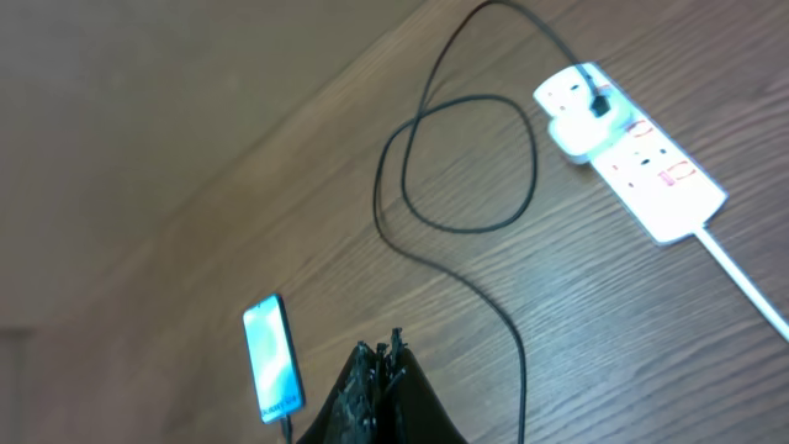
distance camera to the phone ... 55 cm
the phone major axis length ... 16 cm
